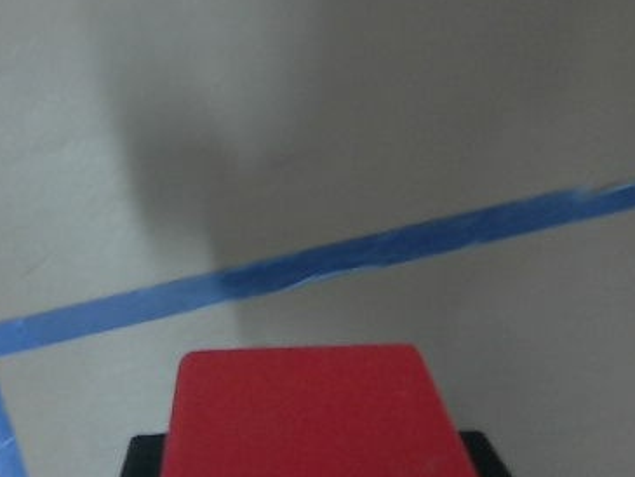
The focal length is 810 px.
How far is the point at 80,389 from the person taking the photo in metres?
0.23

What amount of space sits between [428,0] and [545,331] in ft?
0.33

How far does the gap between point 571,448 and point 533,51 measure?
11.9 centimetres

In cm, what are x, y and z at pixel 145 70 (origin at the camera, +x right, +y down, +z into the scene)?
(-4.6, -4.4, 20.9)

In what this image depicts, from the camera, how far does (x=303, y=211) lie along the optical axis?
22.4 centimetres

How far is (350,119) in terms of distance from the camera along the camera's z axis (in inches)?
8.56

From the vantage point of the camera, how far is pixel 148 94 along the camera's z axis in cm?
21.1

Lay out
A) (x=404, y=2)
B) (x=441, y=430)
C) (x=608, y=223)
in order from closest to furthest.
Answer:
1. (x=441, y=430)
2. (x=404, y=2)
3. (x=608, y=223)

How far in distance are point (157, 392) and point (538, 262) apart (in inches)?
4.55

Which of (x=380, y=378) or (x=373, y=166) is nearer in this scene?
(x=380, y=378)

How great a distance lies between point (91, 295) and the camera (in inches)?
8.92

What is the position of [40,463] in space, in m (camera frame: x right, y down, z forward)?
(-0.083, 0.068, 0.241)

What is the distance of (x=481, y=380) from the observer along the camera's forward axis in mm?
244

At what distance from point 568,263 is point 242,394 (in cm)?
12.1

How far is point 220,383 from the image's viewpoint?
154 millimetres

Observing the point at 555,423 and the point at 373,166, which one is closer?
the point at 373,166

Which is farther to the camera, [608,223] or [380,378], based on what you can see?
[608,223]

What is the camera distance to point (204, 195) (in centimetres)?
22.1

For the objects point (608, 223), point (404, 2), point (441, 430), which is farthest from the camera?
point (608, 223)

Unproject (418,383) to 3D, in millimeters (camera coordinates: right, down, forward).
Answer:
(19, 27, 156)

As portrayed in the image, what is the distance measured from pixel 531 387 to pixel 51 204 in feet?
0.49

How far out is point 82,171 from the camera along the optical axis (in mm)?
215

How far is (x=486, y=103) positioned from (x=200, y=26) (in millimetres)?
79
